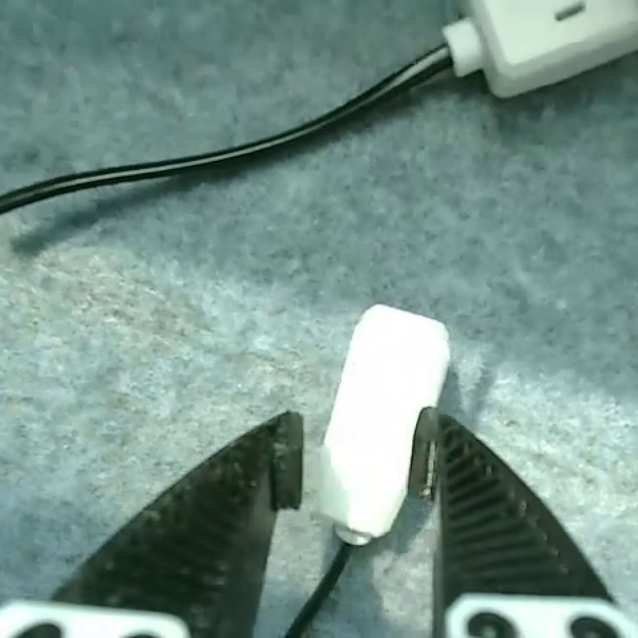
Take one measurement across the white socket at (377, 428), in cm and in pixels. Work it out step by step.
Physical size ~ 5.5 cm
Edges: (344, 540), (412, 313)
Apparent size = sqrt((412 - 344)**2 + (540 - 313)**2) = 237 px
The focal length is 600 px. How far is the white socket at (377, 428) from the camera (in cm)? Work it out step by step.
Distance from the camera = focal length * physical size / apparent size = 600 * 5.5 / 237 = 13.9 cm
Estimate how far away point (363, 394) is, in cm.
13.4
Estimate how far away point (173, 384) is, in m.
0.161
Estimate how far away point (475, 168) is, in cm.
15.4
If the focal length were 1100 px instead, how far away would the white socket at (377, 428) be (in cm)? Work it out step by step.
Distance from the camera = focal length * physical size / apparent size = 1100 * 5.5 / 237 = 25.5 cm
